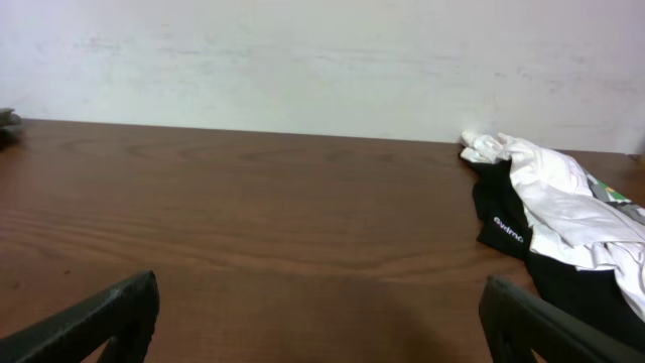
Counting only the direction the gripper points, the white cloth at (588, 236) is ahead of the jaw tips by 21.7 centimetres.
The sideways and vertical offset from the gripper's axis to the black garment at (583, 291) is 24.5 centimetres right and 15.0 centimetres down.
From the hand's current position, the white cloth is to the right.
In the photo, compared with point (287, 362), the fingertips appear higher.
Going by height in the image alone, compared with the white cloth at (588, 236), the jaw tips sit lower.
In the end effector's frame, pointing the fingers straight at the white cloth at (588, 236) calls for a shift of 28.2 centimetres right and 12.5 centimetres down.
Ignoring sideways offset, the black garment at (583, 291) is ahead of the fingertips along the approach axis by 16.2 centimetres.
